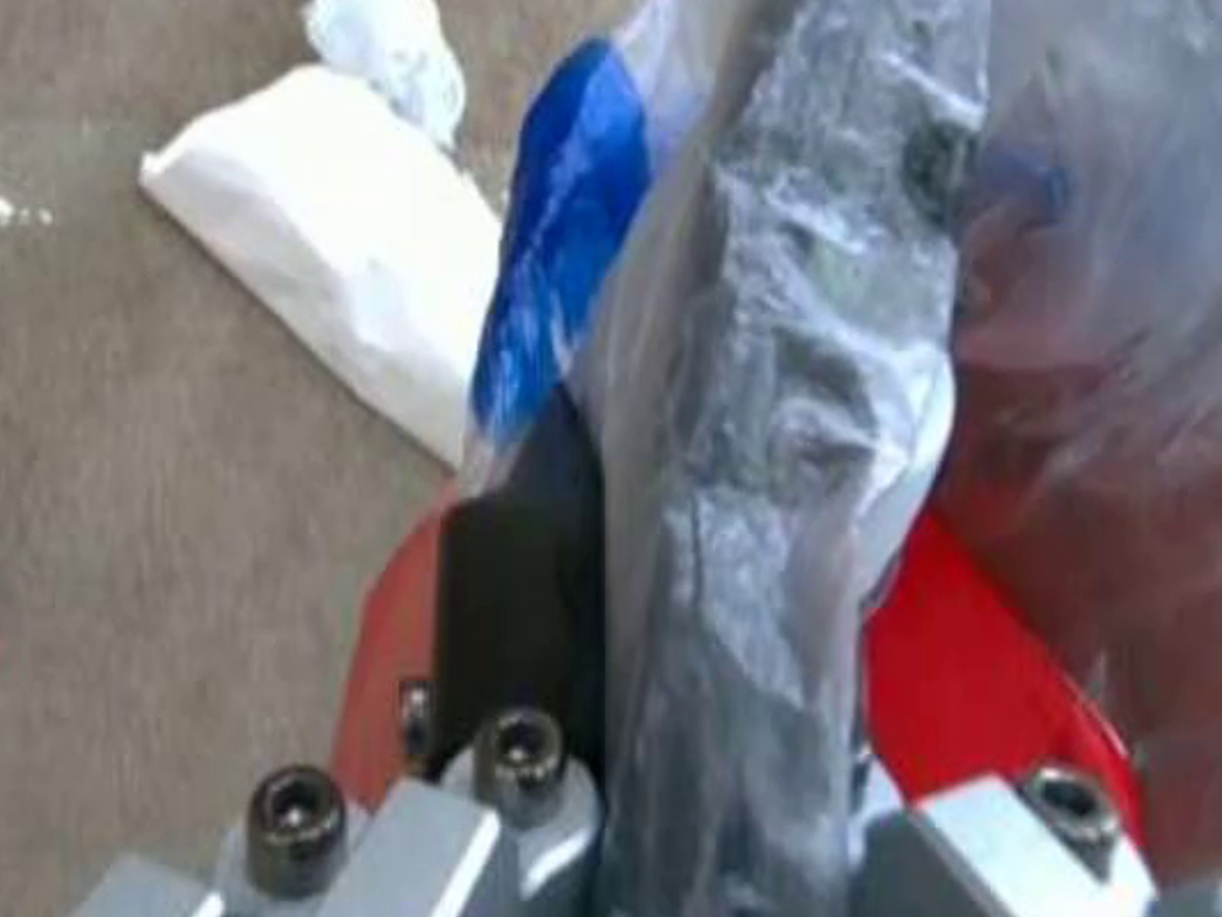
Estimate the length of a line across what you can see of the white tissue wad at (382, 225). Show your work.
True span ~ 10.6 cm
Edges: (287, 325), (446, 160)
Span in the image = sqrt((446 - 287)**2 + (325 - 160)**2) = 229 px
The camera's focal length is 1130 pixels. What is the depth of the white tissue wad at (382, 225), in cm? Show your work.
Depth = focal length * true span / span in the image = 1130 * 10.6 / 229 = 52.3 cm
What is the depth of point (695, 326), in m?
0.100
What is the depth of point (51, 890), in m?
0.407
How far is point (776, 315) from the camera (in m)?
0.098
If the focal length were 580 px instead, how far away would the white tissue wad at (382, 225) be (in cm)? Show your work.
Depth = focal length * true span / span in the image = 580 * 10.6 / 229 = 26.8 cm
